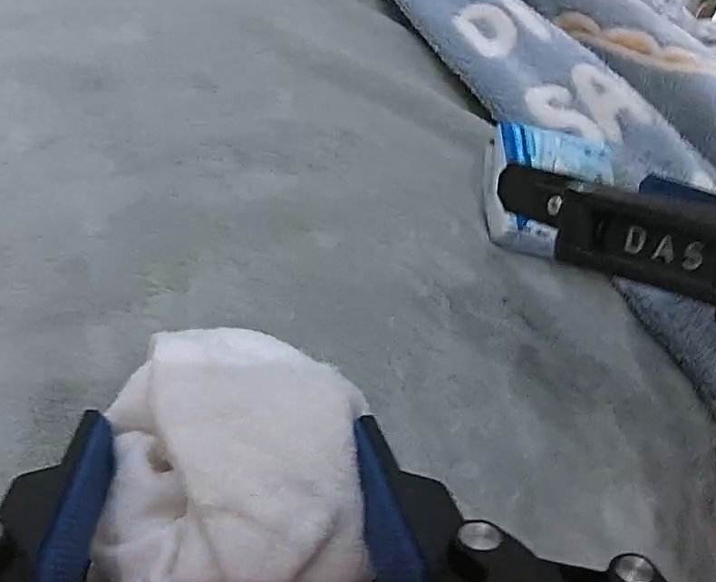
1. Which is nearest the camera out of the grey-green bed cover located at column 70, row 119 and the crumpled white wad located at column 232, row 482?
crumpled white wad
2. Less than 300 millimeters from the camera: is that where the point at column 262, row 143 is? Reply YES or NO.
YES
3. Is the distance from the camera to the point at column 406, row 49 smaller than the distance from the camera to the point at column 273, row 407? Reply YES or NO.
NO
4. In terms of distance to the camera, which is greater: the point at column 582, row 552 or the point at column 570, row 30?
point at column 570, row 30
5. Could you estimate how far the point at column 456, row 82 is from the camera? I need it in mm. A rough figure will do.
319
